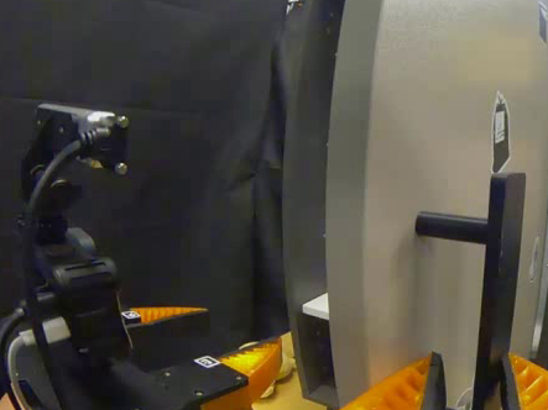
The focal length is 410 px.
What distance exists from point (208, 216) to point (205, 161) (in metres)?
0.17

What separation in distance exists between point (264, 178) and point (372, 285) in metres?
1.11

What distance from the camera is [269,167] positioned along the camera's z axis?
120.6 cm

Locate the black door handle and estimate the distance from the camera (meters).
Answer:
(495,280), 0.102 meters

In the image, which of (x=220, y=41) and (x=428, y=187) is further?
(x=220, y=41)

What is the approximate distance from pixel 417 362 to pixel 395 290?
0.04 meters

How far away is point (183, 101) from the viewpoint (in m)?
1.05

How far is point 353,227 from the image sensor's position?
0.11 metres

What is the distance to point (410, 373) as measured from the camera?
11.9cm

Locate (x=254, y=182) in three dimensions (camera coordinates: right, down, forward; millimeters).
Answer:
(-64, -77, 1239)

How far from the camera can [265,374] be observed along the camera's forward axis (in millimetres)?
277

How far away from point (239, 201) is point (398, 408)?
1132 mm

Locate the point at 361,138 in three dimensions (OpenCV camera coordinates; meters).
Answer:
(0.024, -0.021, 0.106)

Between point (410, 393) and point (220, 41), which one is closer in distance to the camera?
point (410, 393)

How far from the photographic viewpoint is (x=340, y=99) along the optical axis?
10.9cm

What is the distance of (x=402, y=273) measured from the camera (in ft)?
0.40

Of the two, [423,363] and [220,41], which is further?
[220,41]

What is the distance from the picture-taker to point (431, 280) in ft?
0.44
